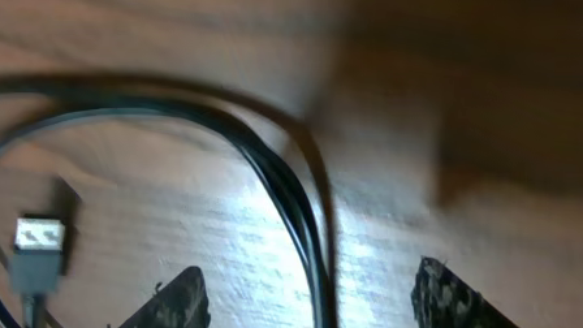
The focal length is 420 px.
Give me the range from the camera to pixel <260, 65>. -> about 4.3 in
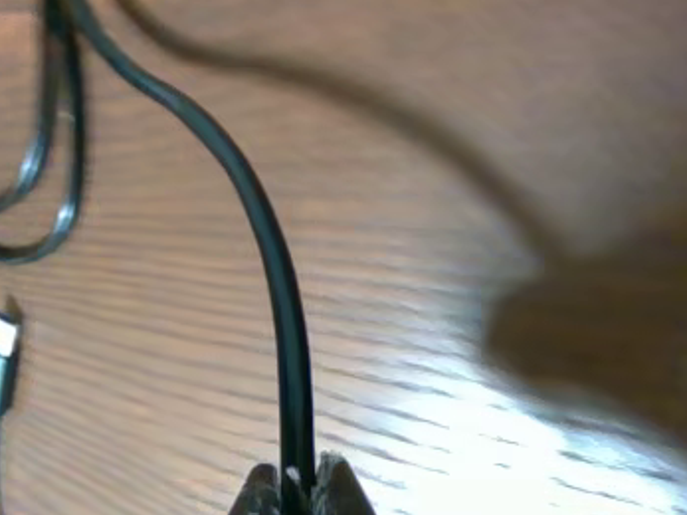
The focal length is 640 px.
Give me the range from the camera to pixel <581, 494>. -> about 4.2 in
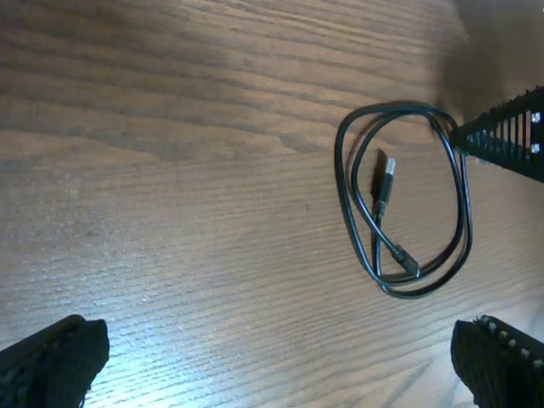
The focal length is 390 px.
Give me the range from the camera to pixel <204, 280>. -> about 8.8 in
